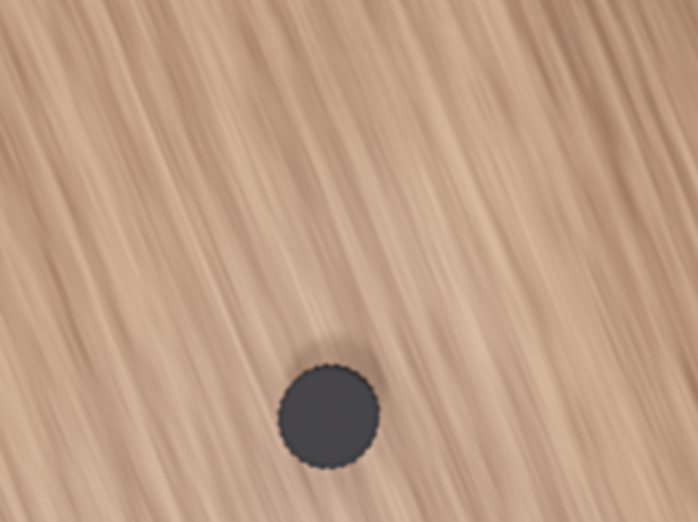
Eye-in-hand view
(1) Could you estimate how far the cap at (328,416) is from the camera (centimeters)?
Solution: It's about 28.0 centimeters away.
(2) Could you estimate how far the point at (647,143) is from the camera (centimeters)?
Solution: It's about 28.7 centimeters away.
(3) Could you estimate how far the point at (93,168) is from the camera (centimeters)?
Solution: It's about 29.5 centimeters away.
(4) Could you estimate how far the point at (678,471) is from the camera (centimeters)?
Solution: It's about 28.8 centimeters away.
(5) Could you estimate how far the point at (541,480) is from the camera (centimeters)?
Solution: It's about 28.9 centimeters away.
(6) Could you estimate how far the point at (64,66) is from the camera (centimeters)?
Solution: It's about 29.5 centimeters away.
